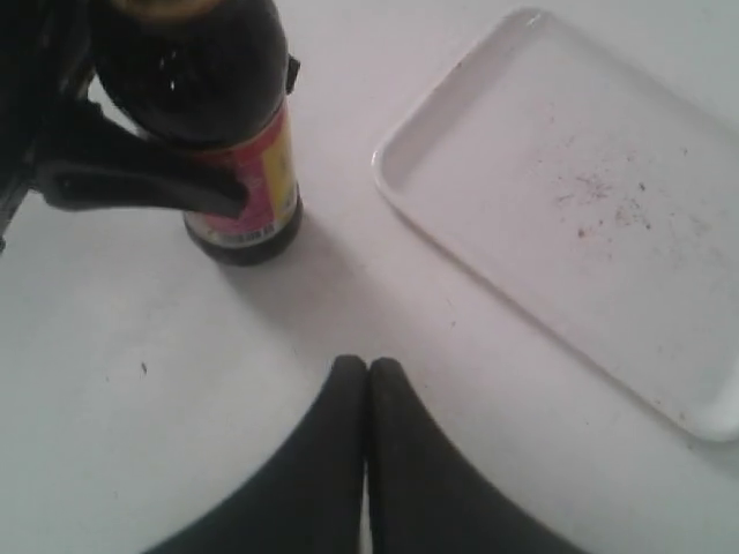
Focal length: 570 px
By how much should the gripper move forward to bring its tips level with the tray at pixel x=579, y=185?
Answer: 254 mm or so.
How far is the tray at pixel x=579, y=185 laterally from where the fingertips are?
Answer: Estimate: 138 mm to the right.
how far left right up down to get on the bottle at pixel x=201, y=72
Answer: Shift 51 mm to the left and 62 mm up.
